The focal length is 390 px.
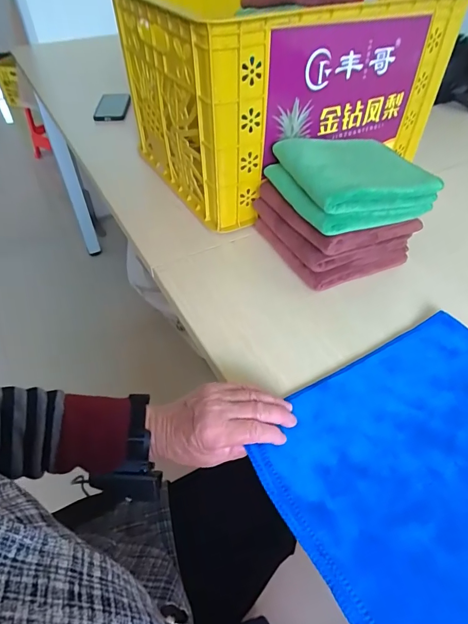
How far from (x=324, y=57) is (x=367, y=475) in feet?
1.834

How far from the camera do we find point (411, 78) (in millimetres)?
686

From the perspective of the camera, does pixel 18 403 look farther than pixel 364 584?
Yes

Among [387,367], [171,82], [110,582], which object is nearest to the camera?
[110,582]

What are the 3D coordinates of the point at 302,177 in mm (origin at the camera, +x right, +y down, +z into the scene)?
(91, -179, 525)

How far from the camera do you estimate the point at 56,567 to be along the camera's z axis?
172 mm

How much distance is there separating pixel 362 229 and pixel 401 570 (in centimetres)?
38.3

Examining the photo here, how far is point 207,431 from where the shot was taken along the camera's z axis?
358 millimetres

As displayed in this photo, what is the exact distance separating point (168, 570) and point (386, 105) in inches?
29.72

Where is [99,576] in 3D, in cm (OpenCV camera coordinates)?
(-6.2, 12.2, 18.1)

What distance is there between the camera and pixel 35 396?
0.380m

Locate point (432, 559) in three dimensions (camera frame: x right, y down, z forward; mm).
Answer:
(163, 203, 318)

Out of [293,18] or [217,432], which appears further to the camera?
[293,18]

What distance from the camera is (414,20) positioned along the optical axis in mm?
622

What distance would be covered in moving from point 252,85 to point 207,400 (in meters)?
0.441

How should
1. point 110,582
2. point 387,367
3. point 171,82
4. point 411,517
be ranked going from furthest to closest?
point 171,82
point 387,367
point 411,517
point 110,582

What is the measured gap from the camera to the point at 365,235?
0.535m

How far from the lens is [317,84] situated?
0.588m

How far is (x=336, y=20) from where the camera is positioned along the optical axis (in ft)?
1.812

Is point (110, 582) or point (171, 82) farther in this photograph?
point (171, 82)

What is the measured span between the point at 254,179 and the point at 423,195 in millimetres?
259

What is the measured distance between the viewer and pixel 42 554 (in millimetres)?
173

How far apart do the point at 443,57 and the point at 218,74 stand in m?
0.463
